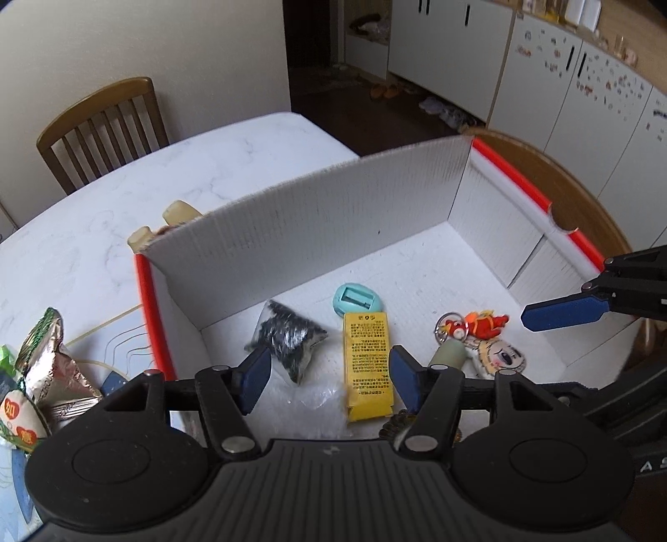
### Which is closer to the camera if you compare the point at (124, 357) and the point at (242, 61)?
the point at (124, 357)

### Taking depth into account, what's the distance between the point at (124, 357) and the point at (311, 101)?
2323 mm

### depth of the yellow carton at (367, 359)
204 mm

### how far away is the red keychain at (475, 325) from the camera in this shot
226 mm

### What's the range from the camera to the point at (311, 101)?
2086 mm

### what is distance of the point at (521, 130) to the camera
1380 mm

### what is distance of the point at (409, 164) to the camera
226 mm

